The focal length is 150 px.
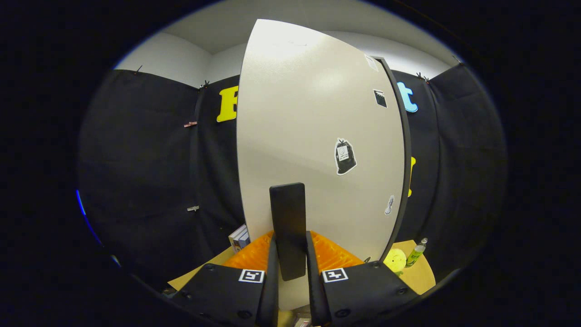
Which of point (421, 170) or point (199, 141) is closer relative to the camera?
point (421, 170)

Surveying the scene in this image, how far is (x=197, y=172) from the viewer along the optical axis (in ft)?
2.871

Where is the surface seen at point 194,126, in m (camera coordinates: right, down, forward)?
(-0.728, -0.364, 0.866)

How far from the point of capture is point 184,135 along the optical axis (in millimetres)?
801

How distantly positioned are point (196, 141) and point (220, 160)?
261mm

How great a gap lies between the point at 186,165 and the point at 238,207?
488mm

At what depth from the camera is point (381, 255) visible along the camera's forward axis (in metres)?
0.278

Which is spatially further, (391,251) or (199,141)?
(199,141)

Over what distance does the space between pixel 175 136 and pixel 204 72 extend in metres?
0.794

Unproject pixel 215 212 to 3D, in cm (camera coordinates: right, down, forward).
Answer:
(-55.3, 35.2, 91.3)

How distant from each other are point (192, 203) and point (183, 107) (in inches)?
31.39

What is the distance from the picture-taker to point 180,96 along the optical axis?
28.26 inches

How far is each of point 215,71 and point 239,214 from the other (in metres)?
1.339

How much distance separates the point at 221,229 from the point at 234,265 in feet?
3.514

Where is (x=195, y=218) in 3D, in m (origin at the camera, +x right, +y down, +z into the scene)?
(-0.701, 0.399, 0.839)

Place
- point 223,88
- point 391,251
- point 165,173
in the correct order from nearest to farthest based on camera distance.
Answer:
point 391,251, point 165,173, point 223,88

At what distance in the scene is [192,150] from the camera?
86.3 cm

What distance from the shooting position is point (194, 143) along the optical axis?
2.854 ft

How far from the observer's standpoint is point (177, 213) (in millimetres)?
711

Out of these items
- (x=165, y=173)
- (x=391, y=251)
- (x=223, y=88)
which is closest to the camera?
(x=391, y=251)

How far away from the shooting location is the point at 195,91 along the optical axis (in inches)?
33.25

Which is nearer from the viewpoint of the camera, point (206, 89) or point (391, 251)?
point (391, 251)

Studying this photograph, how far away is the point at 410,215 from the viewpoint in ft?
2.478
